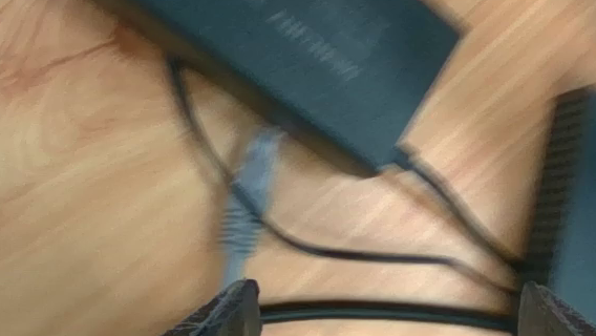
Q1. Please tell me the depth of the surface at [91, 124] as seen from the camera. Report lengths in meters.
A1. 0.225 m

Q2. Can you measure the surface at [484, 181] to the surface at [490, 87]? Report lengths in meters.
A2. 0.037 m

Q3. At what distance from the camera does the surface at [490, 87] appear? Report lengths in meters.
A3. 0.262 m

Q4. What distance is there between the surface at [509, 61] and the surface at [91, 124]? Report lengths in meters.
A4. 0.155 m

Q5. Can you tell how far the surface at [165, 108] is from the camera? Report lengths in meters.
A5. 0.231 m

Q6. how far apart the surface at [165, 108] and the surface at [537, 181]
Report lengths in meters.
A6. 0.146 m

